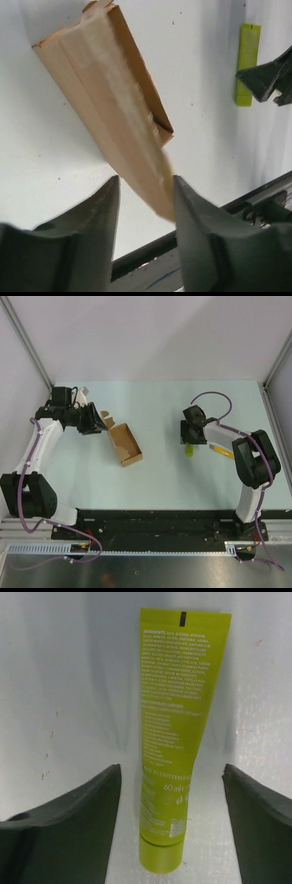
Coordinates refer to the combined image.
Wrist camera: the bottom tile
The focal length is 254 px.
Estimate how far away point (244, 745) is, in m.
0.160
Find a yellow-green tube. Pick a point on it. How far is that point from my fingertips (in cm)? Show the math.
Where the fingertips would meet: pixel (172, 770), depth ≈ 14.9 cm
Yellow-green tube: pixel (175, 701), depth ≈ 13.2 cm
Ahead = object depth − fingertip depth = 13.2 − 14.9 = -1.7 cm
Right of the fingertips ≈ 0.2 cm
Down from the fingertips ≈ -3.8 cm
Total distance = √(ahead² + right² + down²) = √((-1.7)² + 0.2² + (-3.8)²) = 4.2 cm
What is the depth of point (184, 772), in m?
0.141
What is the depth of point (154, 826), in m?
0.152
